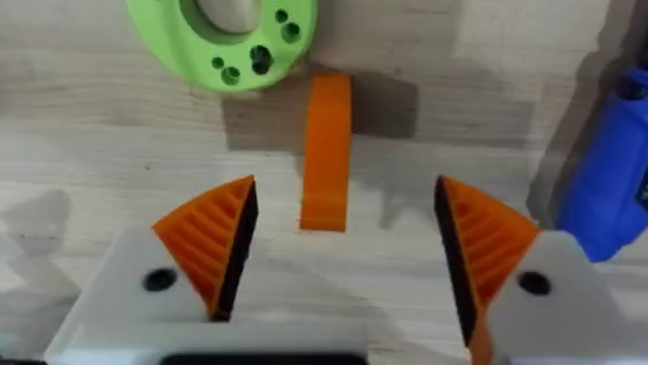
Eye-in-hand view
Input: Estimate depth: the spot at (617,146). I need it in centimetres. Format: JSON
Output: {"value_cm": 21.2}
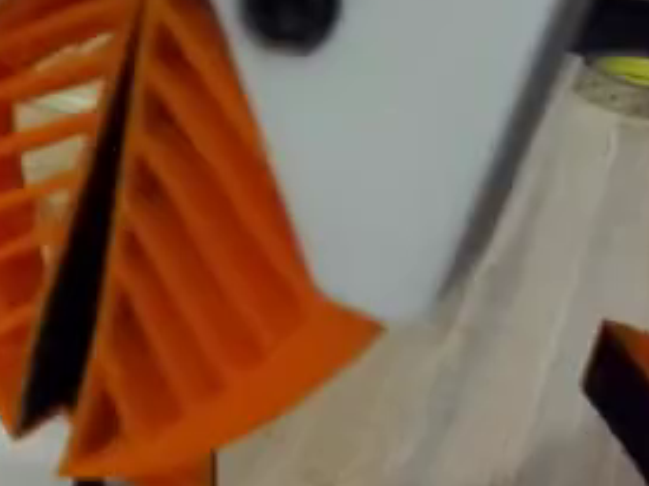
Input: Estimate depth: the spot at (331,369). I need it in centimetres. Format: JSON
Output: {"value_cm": 11.8}
